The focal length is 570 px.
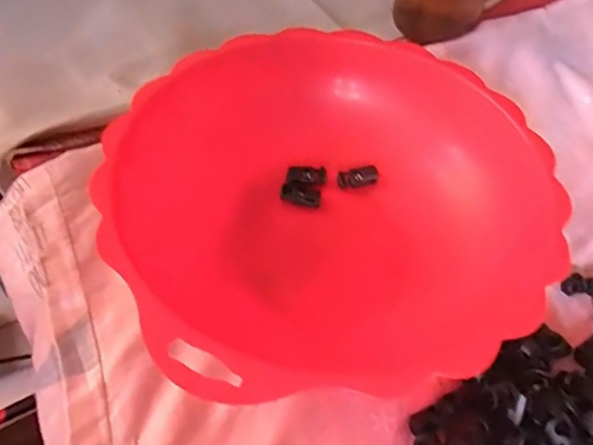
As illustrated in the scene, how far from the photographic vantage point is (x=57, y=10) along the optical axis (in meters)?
0.478

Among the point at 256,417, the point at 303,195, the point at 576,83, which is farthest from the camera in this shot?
the point at 576,83

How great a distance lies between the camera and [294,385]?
0.236 meters

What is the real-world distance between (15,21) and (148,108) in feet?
0.668

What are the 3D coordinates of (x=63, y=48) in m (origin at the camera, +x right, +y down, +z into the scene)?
(-0.191, -0.143, 0.467)

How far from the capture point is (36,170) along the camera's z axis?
15.07 inches

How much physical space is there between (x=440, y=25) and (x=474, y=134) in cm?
19.9

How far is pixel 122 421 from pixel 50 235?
128 millimetres

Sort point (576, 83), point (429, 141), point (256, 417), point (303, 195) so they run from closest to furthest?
point (256, 417)
point (429, 141)
point (303, 195)
point (576, 83)

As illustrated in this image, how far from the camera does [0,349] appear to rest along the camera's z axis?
64.2cm

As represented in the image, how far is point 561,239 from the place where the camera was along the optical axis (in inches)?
11.27

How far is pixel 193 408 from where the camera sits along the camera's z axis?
296 mm

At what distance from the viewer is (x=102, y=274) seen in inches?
13.44

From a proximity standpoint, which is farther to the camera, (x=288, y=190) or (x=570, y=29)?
(x=570, y=29)

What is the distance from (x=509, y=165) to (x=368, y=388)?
0.473ft

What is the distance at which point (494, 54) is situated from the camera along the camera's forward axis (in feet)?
1.565

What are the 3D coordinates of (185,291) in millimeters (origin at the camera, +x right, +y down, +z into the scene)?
(-58, 36, 300)

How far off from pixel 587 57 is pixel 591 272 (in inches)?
8.81

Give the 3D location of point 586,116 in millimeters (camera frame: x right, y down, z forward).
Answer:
(226, -83, 445)

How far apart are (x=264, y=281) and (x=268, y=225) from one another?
0.144 feet

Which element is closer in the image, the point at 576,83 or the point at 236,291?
the point at 236,291

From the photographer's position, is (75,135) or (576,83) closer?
(75,135)

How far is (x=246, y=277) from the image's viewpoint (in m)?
0.330
